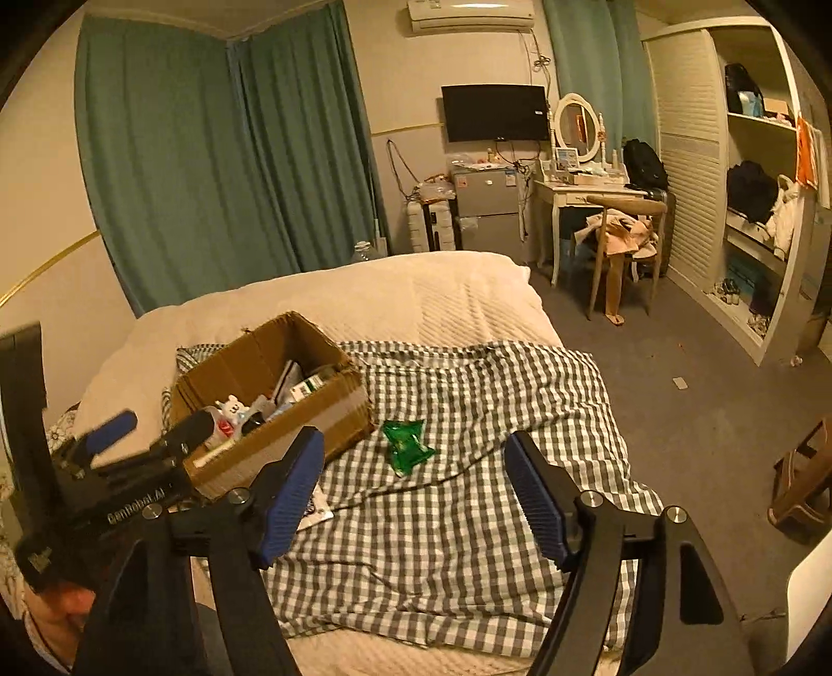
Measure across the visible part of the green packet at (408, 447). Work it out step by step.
Actual size ~ 7.1 cm
Edge pixels: (398, 420), (415, 465)
Size in the image = sqrt((415 - 398)**2 + (465 - 420)**2) = 48 px
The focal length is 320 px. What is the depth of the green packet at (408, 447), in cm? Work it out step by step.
Depth = focal length * actual size / size in the image = 320 * 7.1 / 48 = 47.3 cm
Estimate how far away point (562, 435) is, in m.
0.421
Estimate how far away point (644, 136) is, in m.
1.600
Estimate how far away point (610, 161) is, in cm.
179.6
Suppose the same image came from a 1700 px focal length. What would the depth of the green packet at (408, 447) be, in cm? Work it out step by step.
Depth = focal length * actual size / size in the image = 1700 * 7.1 / 48 = 251.5 cm
